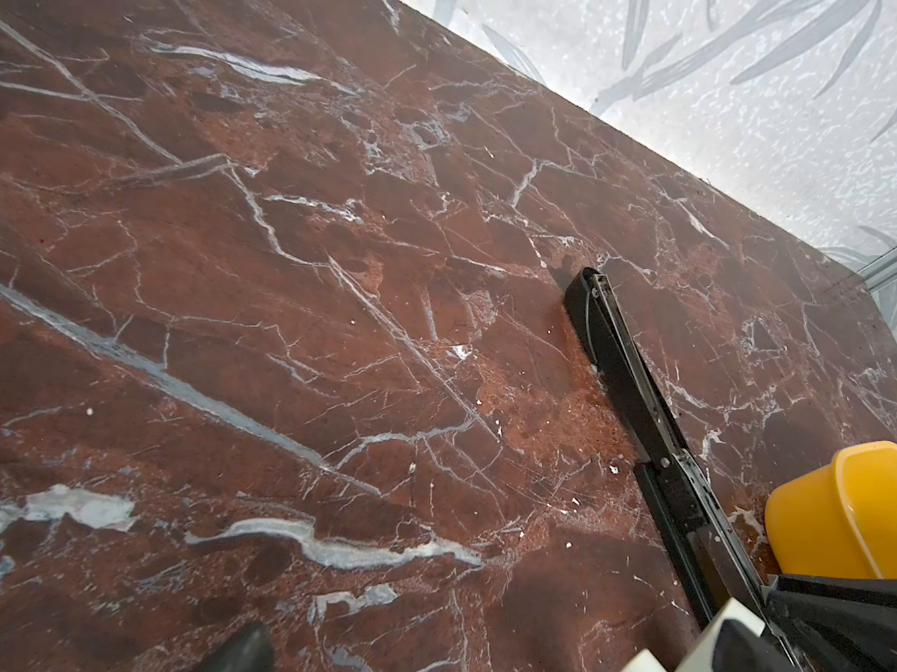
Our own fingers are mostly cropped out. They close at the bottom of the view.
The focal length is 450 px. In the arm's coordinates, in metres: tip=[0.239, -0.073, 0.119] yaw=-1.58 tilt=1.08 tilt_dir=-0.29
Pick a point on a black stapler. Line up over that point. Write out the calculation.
Black stapler: pixel (624, 383)
Spot straight below the gripper: (359, 666)
Offset right in the image ≈ 0.153 m
Offset up in the image ≈ 0.158 m
Image right, in the arm's axes = (cos(yaw), sin(yaw)) = (cos(-1.58), sin(-1.58)) = (-0.009, -1.000)
Image up, in the arm's axes = (-sin(yaw), cos(yaw)) = (1.000, -0.009)
Move = offset right × image right + offset up × image up = 0.153 × (-0.009, -1.000) + 0.158 × (1.000, -0.009) = (0.157, -0.154) m
Target = tip + move = (0.239, -0.073) + (0.157, -0.154) = (0.396, -0.227) m
Length of the move = √(0.157² + (-0.154)²) = 0.220 m
Already lined up (within 0.02 m)? 0.220 ≥ 0.02, so no
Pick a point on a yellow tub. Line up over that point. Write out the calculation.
Yellow tub: pixel (869, 506)
Spot straight below the gripper: (359, 666)
Offset right in the image ≈ 0.422 m
Offset up in the image ≈ 0.115 m
Image right, in the arm's axes = (cos(yaw), sin(yaw)) = (cos(-1.58), sin(-1.58)) = (-0.009, -1.000)
Image up, in the arm's axes = (-sin(yaw), cos(yaw)) = (1.000, -0.009)
Move = offset right × image right + offset up × image up = 0.422 × (-0.009, -1.000) + 0.115 × (1.000, -0.009) = (0.111, -0.423) m
Target = tip + move = (0.239, -0.073) + (0.111, -0.423) = (0.350, -0.496) m
Length of the move = √(0.111² + (-0.423)²) = 0.437 m
Already lined up (within 0.02 m)? 0.437 ≥ 0.02, so no
